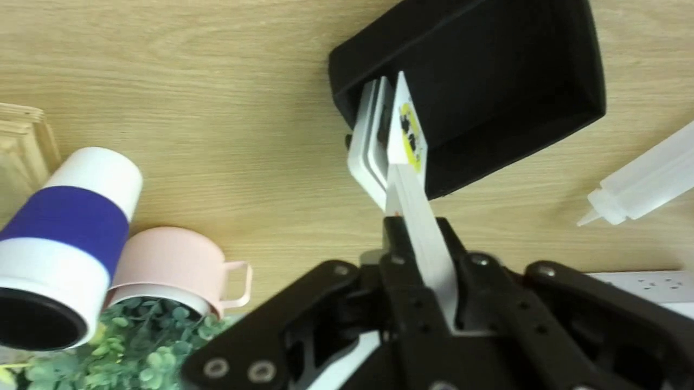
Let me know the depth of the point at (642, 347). 9.7cm
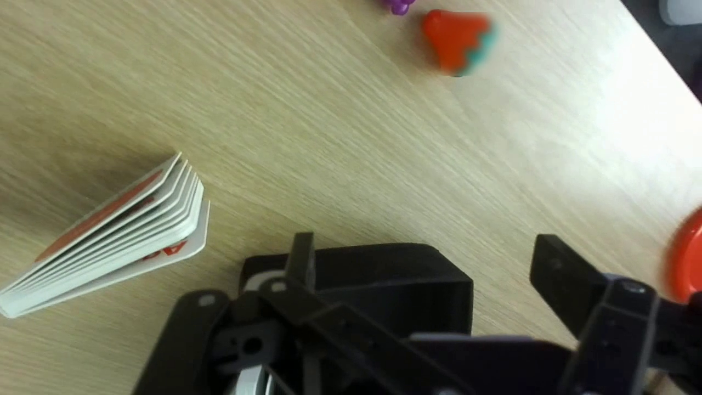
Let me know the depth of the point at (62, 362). 28.9cm
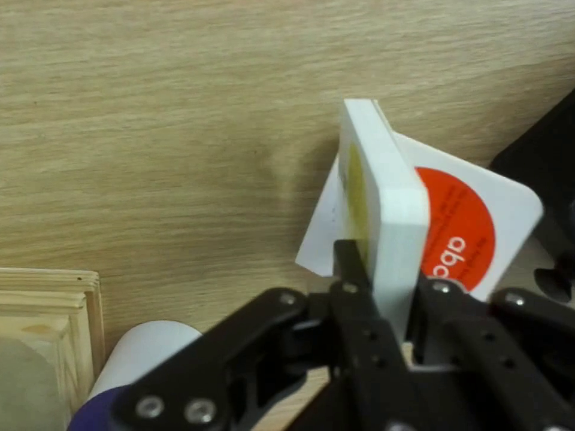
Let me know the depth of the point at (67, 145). 22.9cm
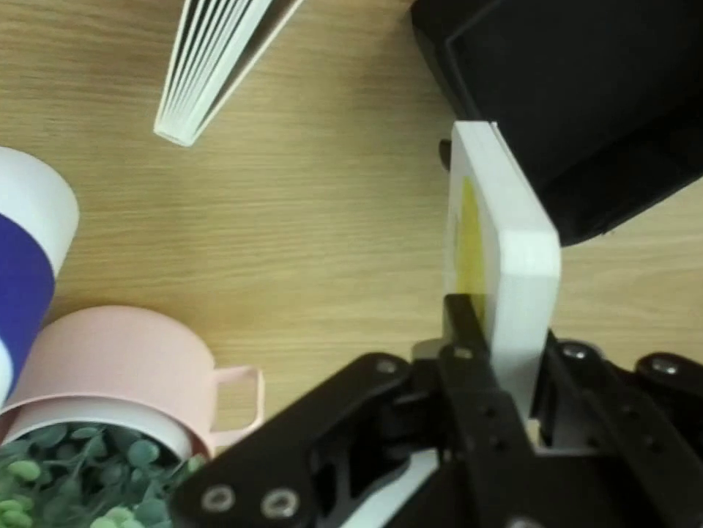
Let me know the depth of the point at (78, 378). 28.1cm
